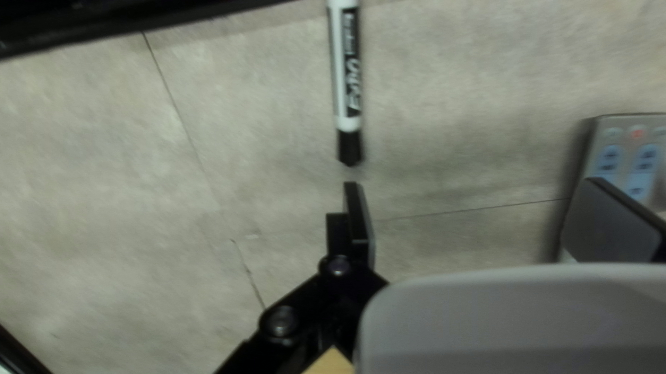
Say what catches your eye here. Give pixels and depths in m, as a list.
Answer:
- black-and-white marker (345, 69): 0.238 m
- grey remote (620, 155): 0.242 m

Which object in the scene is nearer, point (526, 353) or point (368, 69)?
point (526, 353)

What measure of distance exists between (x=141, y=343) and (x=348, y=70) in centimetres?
40.0

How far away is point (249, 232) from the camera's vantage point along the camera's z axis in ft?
1.076

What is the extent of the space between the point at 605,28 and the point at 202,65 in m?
0.251

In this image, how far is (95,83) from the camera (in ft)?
0.859

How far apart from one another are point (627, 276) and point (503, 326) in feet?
0.110

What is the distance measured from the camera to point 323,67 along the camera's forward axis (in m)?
0.245

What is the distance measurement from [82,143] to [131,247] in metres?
0.107

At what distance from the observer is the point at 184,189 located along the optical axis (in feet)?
1.007

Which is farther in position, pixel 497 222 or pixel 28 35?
pixel 497 222

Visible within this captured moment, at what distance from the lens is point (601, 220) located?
0.133 meters

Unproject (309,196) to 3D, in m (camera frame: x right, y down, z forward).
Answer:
(-0.017, 0.006, 0.302)

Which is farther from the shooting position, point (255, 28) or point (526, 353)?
point (255, 28)

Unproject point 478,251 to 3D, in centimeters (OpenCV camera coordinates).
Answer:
(12.7, 5.3, 32.2)

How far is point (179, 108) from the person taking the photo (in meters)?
0.268

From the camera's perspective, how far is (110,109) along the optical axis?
27.2 centimetres

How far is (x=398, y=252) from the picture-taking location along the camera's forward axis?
0.329 meters
